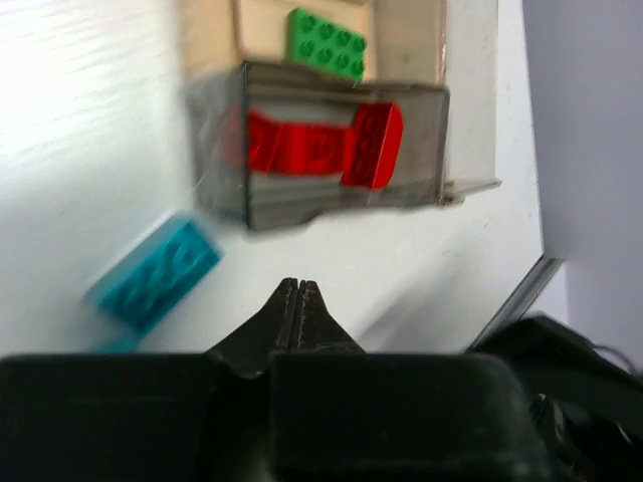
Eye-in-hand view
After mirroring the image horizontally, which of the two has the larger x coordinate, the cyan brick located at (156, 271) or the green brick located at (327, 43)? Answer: the cyan brick
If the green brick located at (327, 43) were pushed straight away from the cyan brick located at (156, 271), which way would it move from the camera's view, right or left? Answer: right
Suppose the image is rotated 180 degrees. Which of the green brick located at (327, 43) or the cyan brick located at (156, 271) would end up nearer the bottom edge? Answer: the green brick
